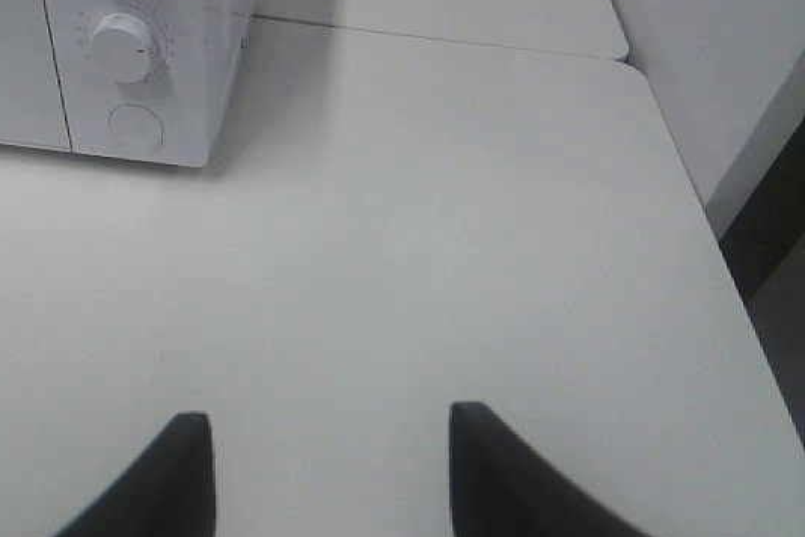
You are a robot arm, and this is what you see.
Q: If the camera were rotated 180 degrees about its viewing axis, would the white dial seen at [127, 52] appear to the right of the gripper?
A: yes
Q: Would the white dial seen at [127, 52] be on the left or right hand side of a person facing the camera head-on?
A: right
